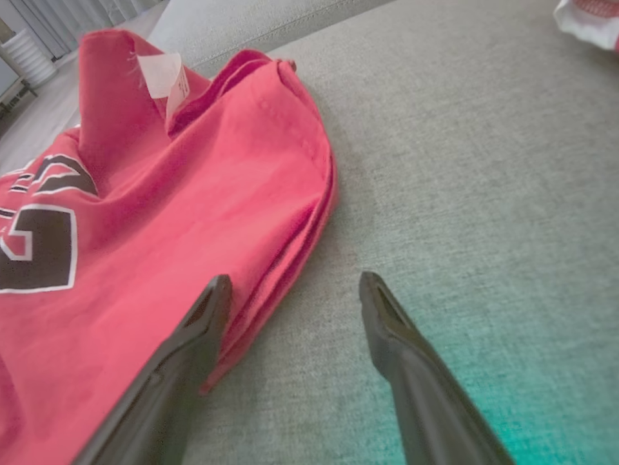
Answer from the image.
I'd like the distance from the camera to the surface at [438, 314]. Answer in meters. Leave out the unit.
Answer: 0.098
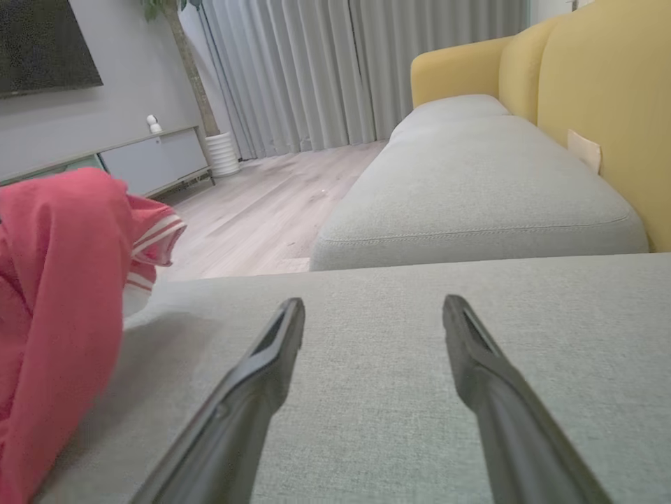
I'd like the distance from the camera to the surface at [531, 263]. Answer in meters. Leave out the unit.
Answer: 0.345
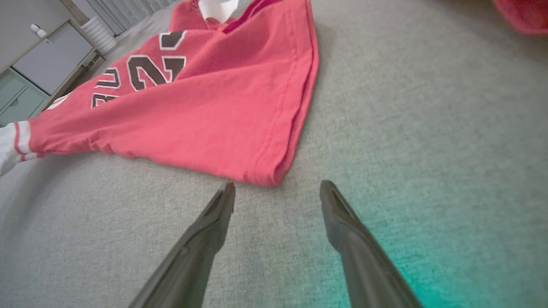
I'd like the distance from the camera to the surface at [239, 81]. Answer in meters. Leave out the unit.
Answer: 0.161
